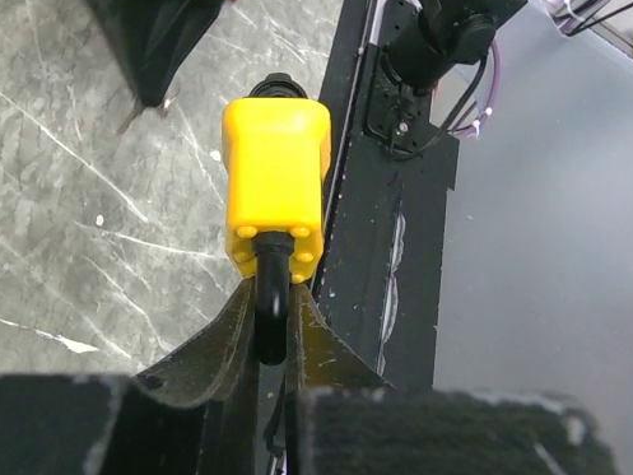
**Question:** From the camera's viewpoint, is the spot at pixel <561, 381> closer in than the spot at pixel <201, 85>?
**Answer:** nope

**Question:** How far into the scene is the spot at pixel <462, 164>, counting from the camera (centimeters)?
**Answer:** approximately 52.8 cm

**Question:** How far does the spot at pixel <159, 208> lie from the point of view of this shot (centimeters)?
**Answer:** approximately 36.7 cm

